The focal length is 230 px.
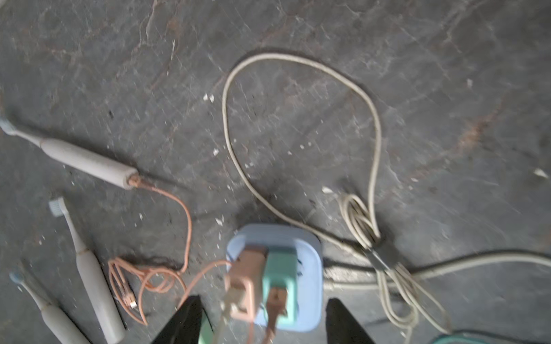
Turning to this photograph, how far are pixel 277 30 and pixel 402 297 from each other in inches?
10.48

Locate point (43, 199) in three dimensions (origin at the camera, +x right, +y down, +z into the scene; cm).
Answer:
(-33.8, 3.8, 31.6)

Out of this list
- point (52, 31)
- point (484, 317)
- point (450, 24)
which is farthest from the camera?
point (52, 31)

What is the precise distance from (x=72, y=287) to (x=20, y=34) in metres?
0.34

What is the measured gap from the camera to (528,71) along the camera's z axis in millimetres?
176

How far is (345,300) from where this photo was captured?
0.24 metres

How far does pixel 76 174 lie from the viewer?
0.960ft

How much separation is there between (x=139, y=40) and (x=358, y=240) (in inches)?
11.40

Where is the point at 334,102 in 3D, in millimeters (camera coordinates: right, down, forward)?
(52, -58, 208)

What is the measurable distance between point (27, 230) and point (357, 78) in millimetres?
509

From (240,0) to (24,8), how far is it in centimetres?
27.0

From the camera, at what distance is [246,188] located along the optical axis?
24.3 centimetres

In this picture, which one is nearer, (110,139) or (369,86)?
(369,86)

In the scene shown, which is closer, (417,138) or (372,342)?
(372,342)

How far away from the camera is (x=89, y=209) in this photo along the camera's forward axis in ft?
0.98

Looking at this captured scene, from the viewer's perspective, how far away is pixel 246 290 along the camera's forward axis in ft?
0.60

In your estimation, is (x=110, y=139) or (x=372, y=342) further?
(x=110, y=139)

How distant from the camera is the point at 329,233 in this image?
23.3cm

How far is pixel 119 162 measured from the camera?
10.38 inches

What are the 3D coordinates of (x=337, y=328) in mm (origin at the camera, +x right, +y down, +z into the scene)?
(22, 53, 82)

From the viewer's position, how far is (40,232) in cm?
33.3

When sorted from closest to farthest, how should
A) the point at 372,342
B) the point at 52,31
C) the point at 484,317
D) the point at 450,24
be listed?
the point at 372,342
the point at 450,24
the point at 484,317
the point at 52,31

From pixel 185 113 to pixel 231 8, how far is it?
0.10m
